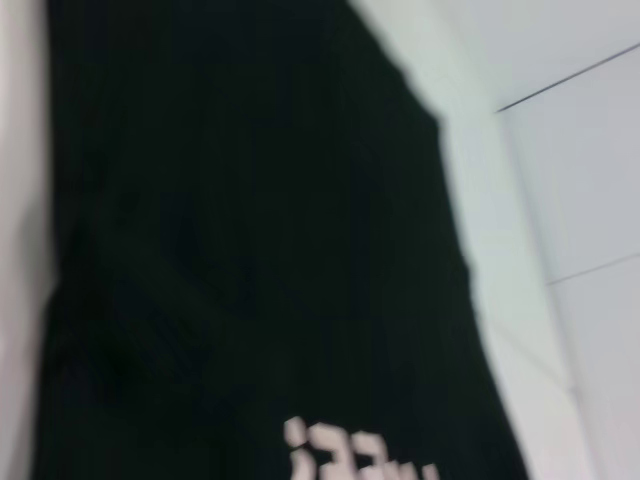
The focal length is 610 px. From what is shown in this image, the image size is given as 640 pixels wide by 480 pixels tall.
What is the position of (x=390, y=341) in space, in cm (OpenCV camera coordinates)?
(5.4, 6.8, 42.7)

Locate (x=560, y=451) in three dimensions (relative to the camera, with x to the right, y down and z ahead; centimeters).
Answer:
(29.0, 24.3, 72.1)

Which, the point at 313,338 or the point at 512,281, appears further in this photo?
the point at 512,281

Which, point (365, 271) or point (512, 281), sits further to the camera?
point (512, 281)

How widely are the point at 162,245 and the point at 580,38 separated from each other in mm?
1025

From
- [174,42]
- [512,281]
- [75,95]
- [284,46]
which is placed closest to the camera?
[75,95]

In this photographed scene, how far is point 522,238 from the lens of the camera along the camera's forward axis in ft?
3.183

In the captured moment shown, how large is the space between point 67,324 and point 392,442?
238 mm

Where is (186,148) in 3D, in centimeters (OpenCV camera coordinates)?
(-6.2, -4.7, 29.8)

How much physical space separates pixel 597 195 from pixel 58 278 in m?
0.981

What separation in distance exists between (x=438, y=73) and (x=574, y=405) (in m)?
0.508

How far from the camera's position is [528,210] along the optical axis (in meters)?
1.084

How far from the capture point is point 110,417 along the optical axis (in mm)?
201

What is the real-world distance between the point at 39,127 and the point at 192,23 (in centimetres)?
13.4

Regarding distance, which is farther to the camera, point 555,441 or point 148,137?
point 555,441

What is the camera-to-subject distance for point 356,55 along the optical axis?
1.826ft

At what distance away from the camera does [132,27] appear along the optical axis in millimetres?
292

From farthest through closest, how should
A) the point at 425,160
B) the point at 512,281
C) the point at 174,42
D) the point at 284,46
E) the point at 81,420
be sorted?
the point at 512,281
the point at 425,160
the point at 284,46
the point at 174,42
the point at 81,420

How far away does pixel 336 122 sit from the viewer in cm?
47.0

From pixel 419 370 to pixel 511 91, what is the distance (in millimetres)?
857

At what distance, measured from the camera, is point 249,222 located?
1.073 ft

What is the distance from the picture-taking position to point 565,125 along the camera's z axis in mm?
1100

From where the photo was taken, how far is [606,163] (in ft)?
3.371
